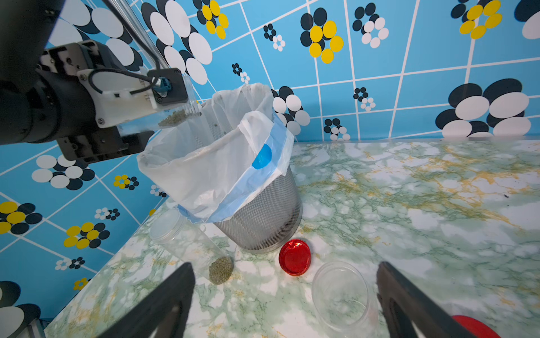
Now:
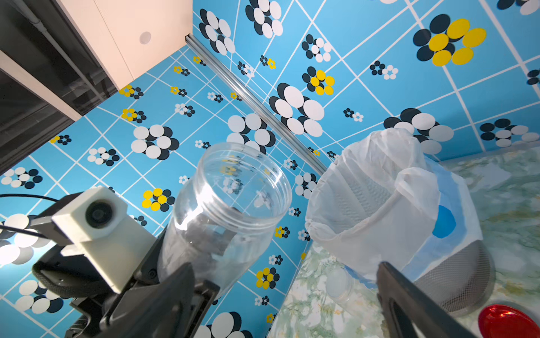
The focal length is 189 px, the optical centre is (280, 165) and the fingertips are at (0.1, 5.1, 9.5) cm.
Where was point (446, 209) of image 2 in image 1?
[269, 148]
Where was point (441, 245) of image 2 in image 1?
[256, 176]
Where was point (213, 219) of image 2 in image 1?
out of view
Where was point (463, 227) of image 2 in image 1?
[275, 163]
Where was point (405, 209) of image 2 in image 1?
[240, 144]
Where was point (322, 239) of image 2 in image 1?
[151, 168]
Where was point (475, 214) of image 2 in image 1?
[288, 158]
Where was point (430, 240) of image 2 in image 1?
[248, 171]
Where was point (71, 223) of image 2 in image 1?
out of view
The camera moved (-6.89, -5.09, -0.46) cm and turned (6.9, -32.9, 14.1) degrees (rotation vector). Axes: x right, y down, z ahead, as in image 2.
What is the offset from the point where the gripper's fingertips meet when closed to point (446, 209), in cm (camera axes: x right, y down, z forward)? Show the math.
In image 1: (269, 148)
Lens distortion: small
With the camera's turn undone = (269, 148) rotated by (-6.9, 32.9, -14.1) degrees = (384, 159)
Shift in x = 384 − 446 = -62 px
Pixels from centre = 384 − 280 = 104 px
Depth = (focal length × move right − pixels from centre × move ahead) ÷ shift = (189 × (-6.89) − 104 × (-0.46)) ÷ (-62) = (-1302.21 − (-47.84)) ÷ (-62) = -1254.37 ÷ (-62) = 20.2 cm
Right of the camera ≈ 17.8 cm
Down from the camera ≈ 4.5 cm
From the fingertips = (right, down, depth) − fingertips = (17.8, 4.5, 20.2) − (0.1, 5.1, 9.5) = (17.7, -0.6, 10.7) cm
Would the fingertips close on that exact spot? no
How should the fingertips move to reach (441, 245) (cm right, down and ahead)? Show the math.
In image 1: (256, 176)
Lens distortion: small
With the camera's turn undone = (256, 176) rotated by (-6.9, 32.9, -14.1) degrees = (378, 193)
Shift in x = 378 − 441 = -63 px
Pixels from centre = 378 − 280 = 98 px
Depth = (focal length × move right − pixels from centre × move ahead) ÷ shift = (189 × (-6.89) − 98 × (-0.46)) ÷ (-63) = (-1302.21 − (-45.08)) ÷ (-63) = -1257.13 ÷ (-63) = 20.0 cm
Right of the camera ≈ 17.1 cm
Down from the camera ≈ 8.0 cm
From the fingertips = (right, down, depth) − fingertips = (17.1, 8.0, 20.0) − (0.1, 5.1, 9.5) = (17.0, 2.9, 10.5) cm
Would the fingertips close on that exact spot? no
